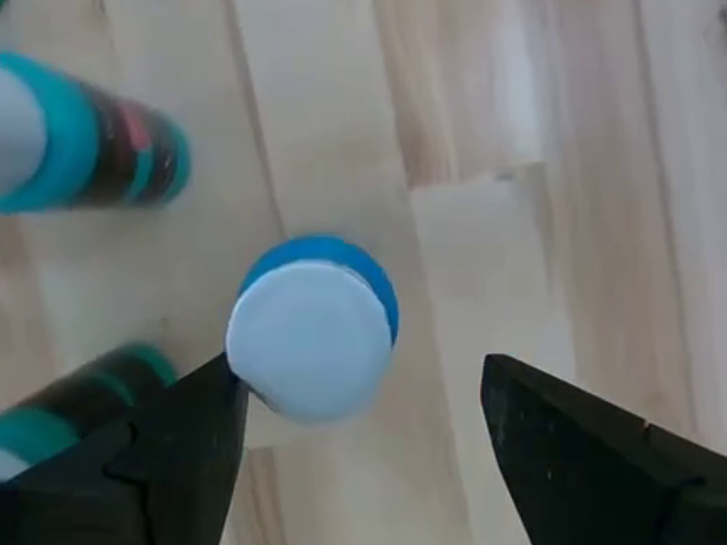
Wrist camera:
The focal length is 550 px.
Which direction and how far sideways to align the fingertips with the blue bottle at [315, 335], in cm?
left 1.1 centimeters

